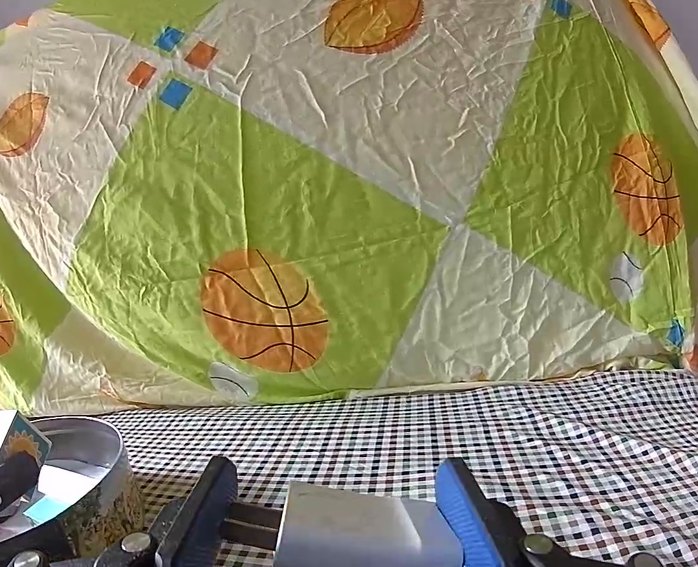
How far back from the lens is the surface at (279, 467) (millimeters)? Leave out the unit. 343
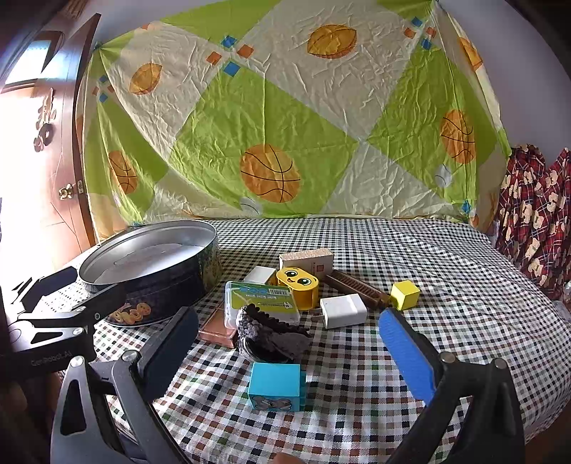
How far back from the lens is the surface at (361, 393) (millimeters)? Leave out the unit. 150
